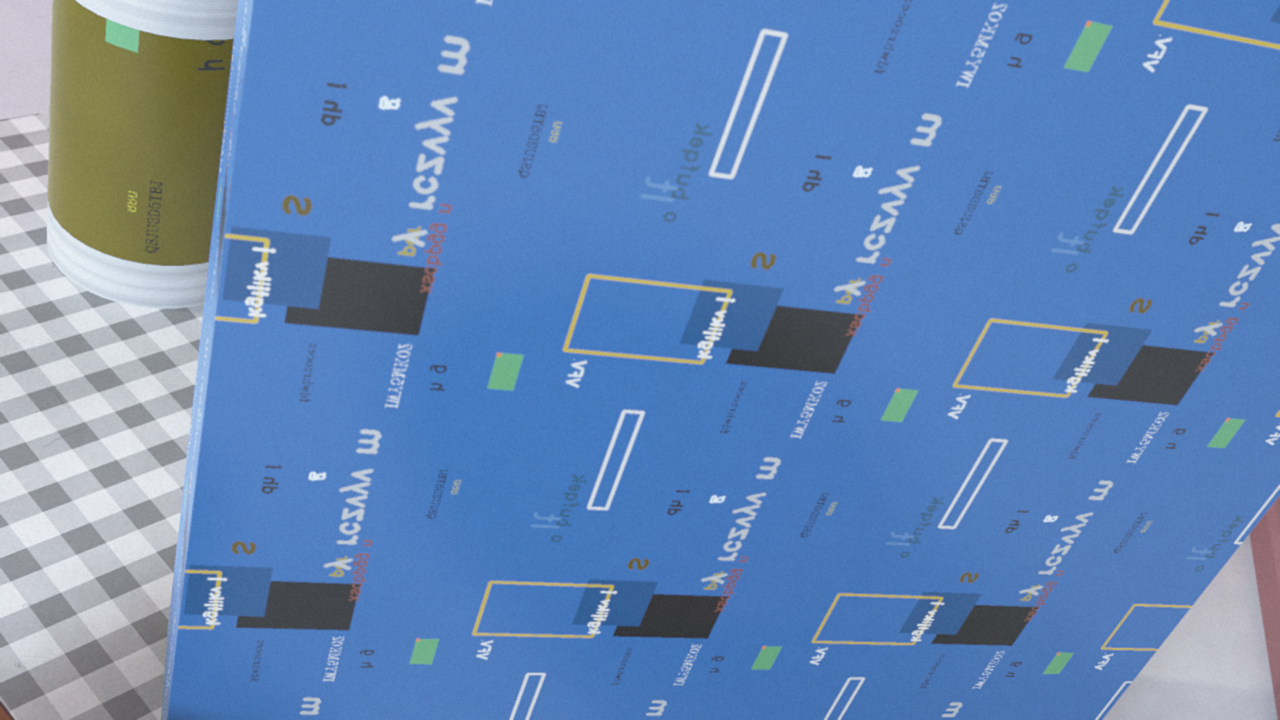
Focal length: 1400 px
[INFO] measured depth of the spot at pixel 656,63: 7.1 inches
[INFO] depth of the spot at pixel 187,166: 14.2 inches
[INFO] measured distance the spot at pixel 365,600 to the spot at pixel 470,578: 0.7 inches
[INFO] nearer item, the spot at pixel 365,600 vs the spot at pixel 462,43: the spot at pixel 462,43
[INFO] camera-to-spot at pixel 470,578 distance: 9.4 inches
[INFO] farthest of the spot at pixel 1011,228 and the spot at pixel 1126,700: the spot at pixel 1126,700
